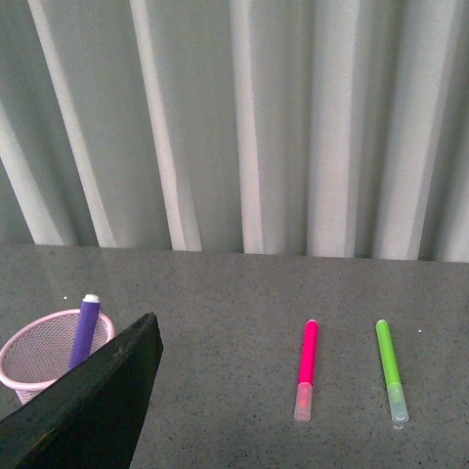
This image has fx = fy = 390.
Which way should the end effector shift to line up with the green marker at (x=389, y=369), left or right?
Right

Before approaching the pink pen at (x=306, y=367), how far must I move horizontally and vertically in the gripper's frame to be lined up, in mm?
18 millimetres right, then 258 millimetres down

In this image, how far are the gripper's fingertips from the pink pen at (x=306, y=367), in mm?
About 337 millimetres

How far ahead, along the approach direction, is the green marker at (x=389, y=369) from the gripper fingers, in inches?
About 8.4 inches

